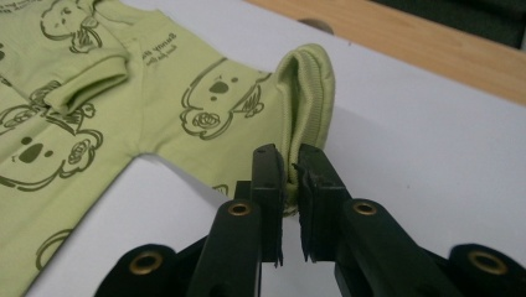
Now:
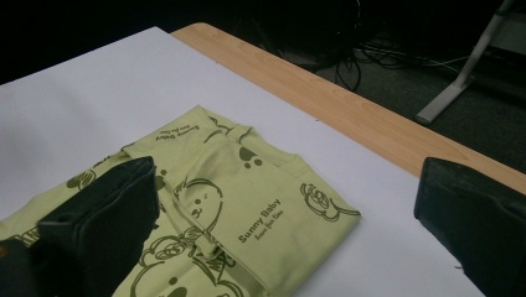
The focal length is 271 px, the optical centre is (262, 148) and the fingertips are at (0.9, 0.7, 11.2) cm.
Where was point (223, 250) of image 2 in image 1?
[80, 104]
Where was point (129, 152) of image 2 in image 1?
out of view
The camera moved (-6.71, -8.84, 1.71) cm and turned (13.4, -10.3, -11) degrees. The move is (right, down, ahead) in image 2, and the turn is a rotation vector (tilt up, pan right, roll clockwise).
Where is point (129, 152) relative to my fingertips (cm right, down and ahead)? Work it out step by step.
Match in image 1: out of view, so can't triangulate
Depth ≈ 28.4 cm
Right of the camera = (x - centre x) * depth / focal length = (129 - 262) * 28.4 / 271 = -13.9 cm
Down from the camera = (y - centre y) * depth / focal length = (152 - 148) * 28.4 / 271 = 0.4 cm
Offset = (right, down, depth) - fingertips = (-13.9, 0.4, 28.4) - (0.9, 0.7, 11.2) = (-14.8, -0.3, 17.2) cm
Would the fingertips close on that exact spot? no
